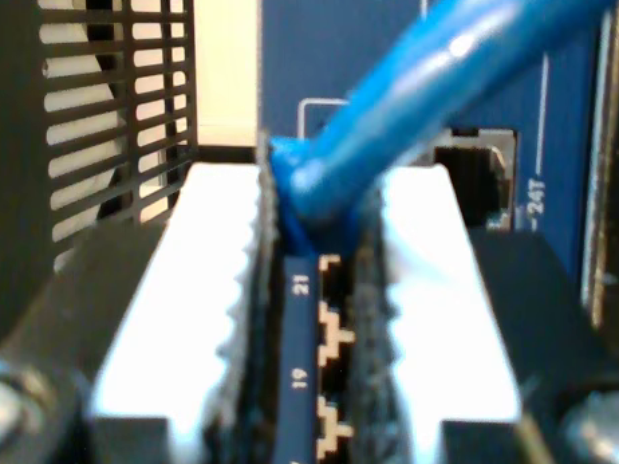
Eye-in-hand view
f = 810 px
[request] What's the depth to pixel [554, 317]? Answer in a sentence.
[reply] Pixel [554, 317] has a depth from the camera of 3.0 inches.
[request] What's the distance from my viewpoint to pixel [95, 345]? Answer in a sentence.
[reply] In camera coordinates, pixel [95, 345] has a depth of 2.9 inches.
[request] Is the gap between the camera and pixel [607, 86] smaller than 1.9 inches? (Y/N)
[reply] N
